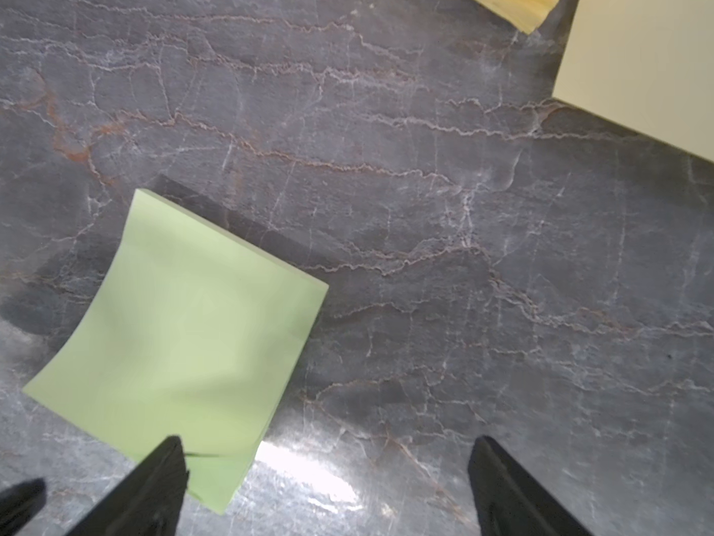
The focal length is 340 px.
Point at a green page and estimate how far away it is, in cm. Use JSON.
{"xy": [179, 355], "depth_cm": 13.3}
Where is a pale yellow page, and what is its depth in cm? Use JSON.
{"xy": [683, 57], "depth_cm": 11.9}
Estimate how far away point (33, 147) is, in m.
0.142
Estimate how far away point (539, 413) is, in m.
0.124
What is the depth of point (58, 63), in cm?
14.1
